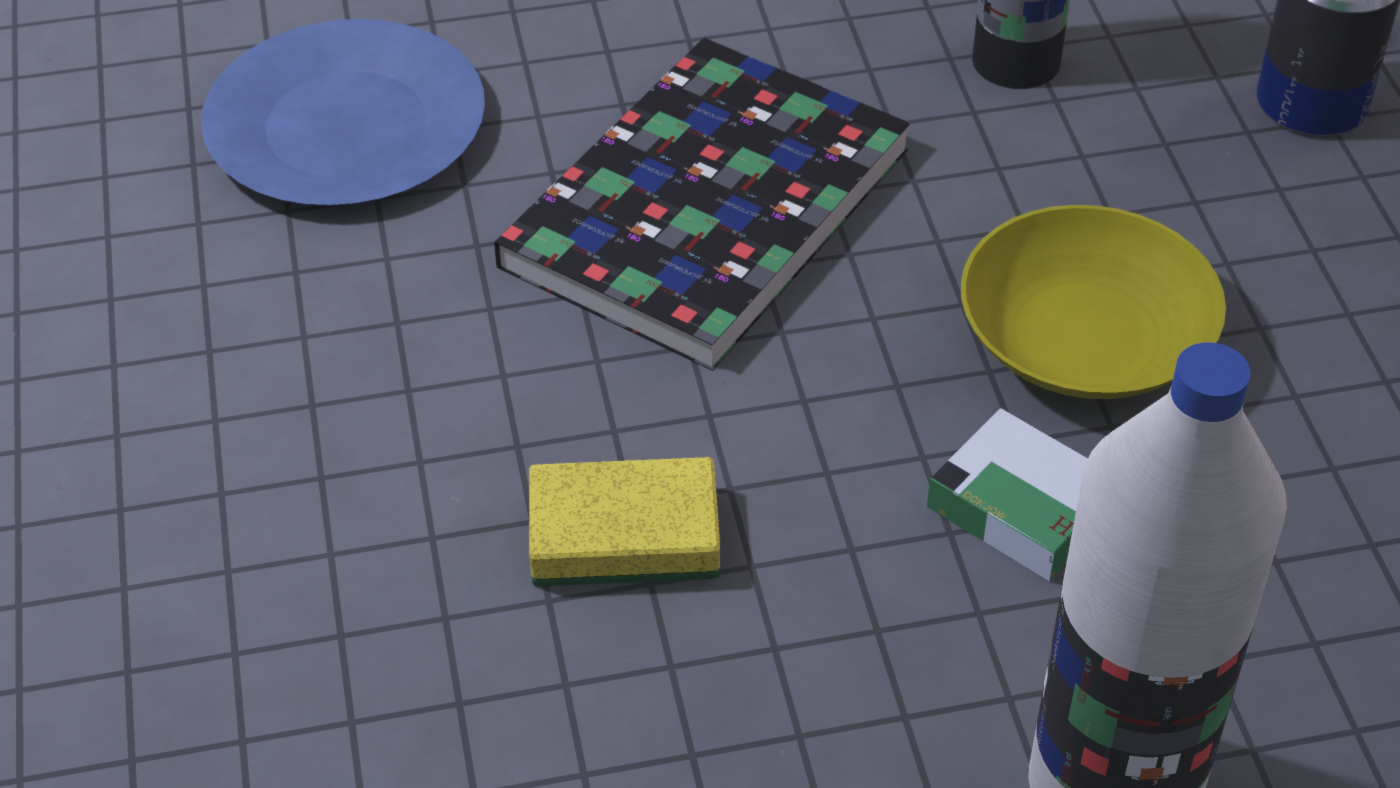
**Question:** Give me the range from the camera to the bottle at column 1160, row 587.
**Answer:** Around 0.97 m

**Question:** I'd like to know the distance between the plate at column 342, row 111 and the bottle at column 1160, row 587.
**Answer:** Around 0.74 m

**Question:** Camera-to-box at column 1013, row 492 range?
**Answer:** Around 1.25 m

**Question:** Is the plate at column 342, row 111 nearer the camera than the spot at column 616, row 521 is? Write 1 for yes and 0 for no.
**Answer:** 0

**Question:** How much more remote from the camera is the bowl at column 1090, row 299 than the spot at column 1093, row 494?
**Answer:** Around 0.41 m

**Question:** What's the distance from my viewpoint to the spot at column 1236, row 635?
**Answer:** Around 1.01 m

